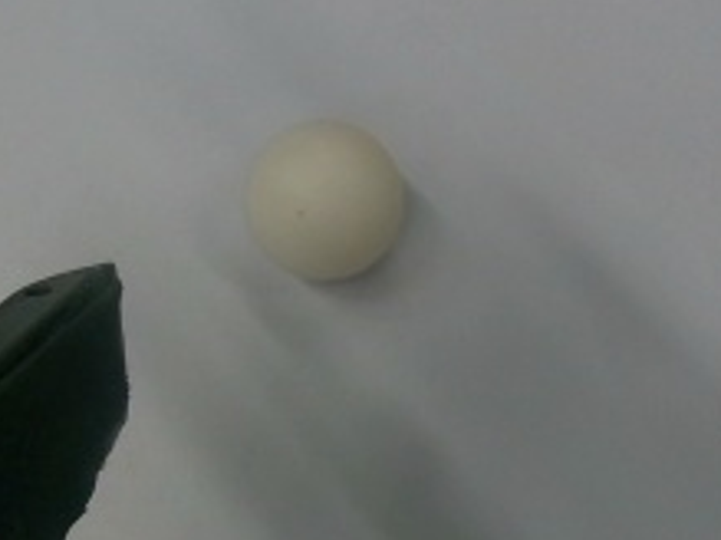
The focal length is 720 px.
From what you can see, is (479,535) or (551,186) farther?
(551,186)

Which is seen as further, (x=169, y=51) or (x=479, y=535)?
(x=169, y=51)

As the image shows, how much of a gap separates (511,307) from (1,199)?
144 millimetres

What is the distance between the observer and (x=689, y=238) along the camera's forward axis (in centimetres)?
20.7

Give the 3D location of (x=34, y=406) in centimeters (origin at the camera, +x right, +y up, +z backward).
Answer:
(-3.1, -1.3, -6.9)

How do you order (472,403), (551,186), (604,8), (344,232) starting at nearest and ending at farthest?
(344,232) < (472,403) < (551,186) < (604,8)

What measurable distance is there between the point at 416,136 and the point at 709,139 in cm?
9.1

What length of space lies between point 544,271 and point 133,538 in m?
0.127

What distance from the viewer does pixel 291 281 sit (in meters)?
0.194

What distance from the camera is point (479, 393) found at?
187 millimetres

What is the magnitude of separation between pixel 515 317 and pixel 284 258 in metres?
0.066

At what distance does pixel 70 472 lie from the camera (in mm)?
75

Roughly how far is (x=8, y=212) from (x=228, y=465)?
0.304 ft

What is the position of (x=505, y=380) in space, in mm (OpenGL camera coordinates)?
(38, -29, -189)

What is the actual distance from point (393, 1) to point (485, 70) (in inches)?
1.50

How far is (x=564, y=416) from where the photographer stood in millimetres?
186

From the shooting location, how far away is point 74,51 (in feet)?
0.703

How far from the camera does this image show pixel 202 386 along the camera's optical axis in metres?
0.183

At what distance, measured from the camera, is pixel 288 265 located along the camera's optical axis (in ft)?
0.571

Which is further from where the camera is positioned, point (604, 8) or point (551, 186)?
point (604, 8)

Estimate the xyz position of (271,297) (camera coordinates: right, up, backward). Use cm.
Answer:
(-2.4, -0.7, -19.2)

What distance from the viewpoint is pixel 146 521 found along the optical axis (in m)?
0.171

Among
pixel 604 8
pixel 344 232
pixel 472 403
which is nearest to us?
pixel 344 232
